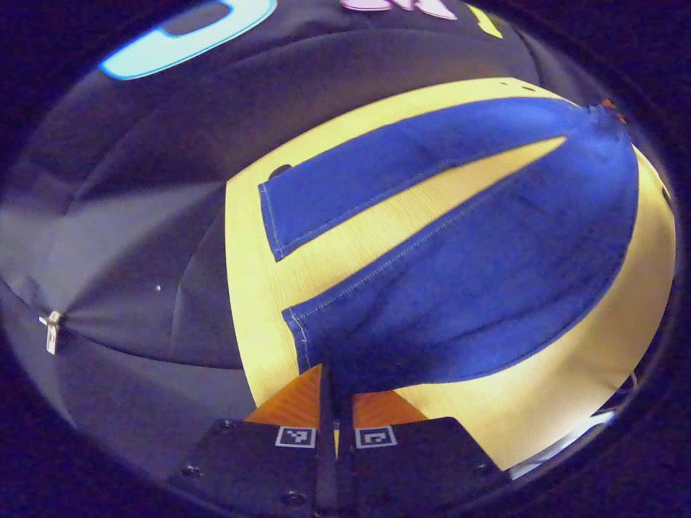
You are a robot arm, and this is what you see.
camera to the jeans seen at (x=453, y=288) distance pls
Use metres. about 0.171m
camera to the point at (x=373, y=291) distance pls
Use metres. about 0.195m
camera to the counter seen at (x=251, y=288) distance pls
Use metres. about 0.259m
